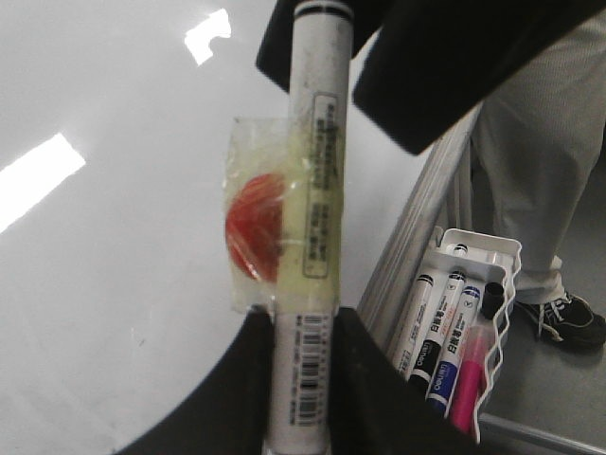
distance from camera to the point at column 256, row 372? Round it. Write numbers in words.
Eight centimetres.
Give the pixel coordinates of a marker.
column 307, row 237
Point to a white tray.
column 492, row 251
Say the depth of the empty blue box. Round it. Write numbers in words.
Not in view.
